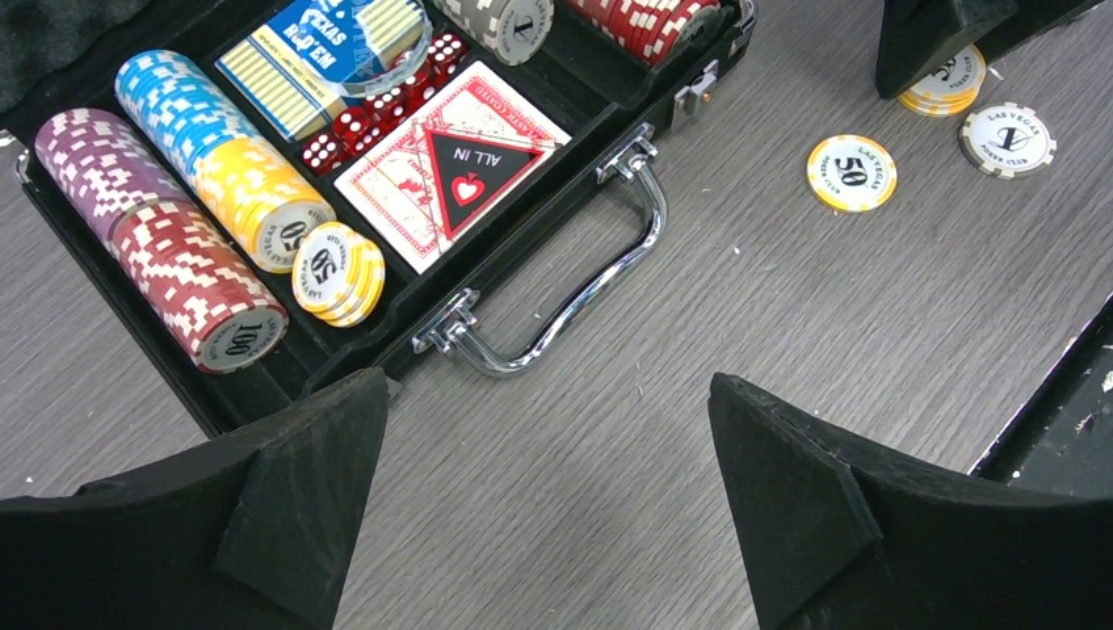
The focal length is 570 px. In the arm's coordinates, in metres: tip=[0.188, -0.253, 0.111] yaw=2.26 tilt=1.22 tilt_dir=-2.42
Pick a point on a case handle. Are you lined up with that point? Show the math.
Case handle: at (446, 334)
Going straight down, the gripper lands at: (566, 438)
Offset right in the image ≈ -0.045 m
Offset up in the image ≈ 0.037 m
Image right, in the arm's axes = (cos(yaw), sin(yaw)) = (cos(2.26), sin(2.26)) = (-0.636, 0.772)
Image up, in the arm's axes = (-sin(yaw), cos(yaw)) = (-0.772, -0.636)
Move = offset right * image right + offset up * image up = -0.045 * (-0.636, 0.772) + 0.037 * (-0.772, -0.636) = (0.000, -0.058) m
Target = tip + move = (0.188, -0.253) + (0.000, -0.058) = (0.188, -0.311) m
Distance to move = sqrt(0.000^2 + (-0.058)^2) = 0.058 m
Lined up (within 0.02 m)? 0.058 >= 0.02, so no
